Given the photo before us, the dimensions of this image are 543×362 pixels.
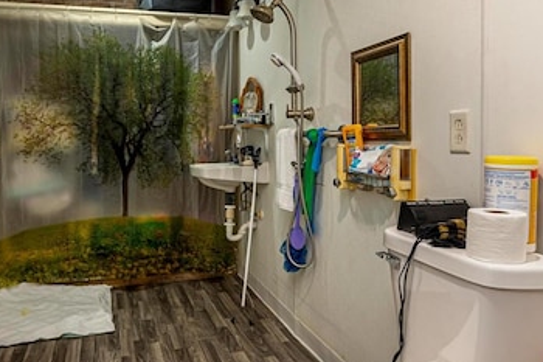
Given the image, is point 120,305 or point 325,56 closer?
point 325,56

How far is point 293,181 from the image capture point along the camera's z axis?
8.71ft

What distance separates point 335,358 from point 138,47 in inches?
101

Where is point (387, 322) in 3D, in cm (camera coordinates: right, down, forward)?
(42, 51, 189)

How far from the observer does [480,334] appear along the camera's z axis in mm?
1135

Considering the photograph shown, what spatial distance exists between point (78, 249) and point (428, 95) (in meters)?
2.90

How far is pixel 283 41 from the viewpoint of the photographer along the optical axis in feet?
9.63

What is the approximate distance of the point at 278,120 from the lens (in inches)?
119

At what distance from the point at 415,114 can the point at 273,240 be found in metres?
1.62

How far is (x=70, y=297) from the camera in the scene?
3.45m

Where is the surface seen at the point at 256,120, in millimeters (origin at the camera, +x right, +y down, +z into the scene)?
(-86, -364, 3194)

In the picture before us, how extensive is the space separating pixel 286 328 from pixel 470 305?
72.7 inches

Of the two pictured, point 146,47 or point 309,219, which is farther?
point 146,47

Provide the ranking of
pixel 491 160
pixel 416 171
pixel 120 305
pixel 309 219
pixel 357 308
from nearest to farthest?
pixel 491 160
pixel 416 171
pixel 357 308
pixel 309 219
pixel 120 305

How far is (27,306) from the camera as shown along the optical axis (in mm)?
3277

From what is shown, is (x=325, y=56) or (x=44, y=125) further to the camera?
(x=44, y=125)

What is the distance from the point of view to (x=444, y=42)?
1.57 m

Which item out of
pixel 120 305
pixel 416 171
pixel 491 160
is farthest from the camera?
pixel 120 305

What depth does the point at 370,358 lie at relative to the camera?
2.02 meters

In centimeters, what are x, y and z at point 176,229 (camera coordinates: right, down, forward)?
(-70, 35, 392)

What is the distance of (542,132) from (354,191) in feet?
3.17

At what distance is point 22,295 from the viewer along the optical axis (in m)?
3.46

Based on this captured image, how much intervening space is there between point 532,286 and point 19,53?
3.52 meters
